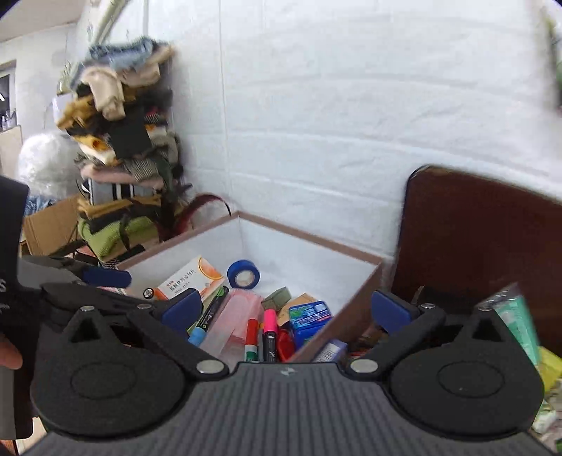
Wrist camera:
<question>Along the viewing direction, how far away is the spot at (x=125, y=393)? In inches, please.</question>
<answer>1.6 in</answer>
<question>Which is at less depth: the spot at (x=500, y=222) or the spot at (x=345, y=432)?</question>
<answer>the spot at (x=345, y=432)</answer>
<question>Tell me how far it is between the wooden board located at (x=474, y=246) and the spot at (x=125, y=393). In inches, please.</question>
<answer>12.7 in</answer>
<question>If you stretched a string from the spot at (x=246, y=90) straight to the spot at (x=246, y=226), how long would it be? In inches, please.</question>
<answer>10.1 in</answer>
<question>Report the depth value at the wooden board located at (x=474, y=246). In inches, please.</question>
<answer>9.6 in</answer>
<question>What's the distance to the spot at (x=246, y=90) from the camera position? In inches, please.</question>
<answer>15.2 in</answer>
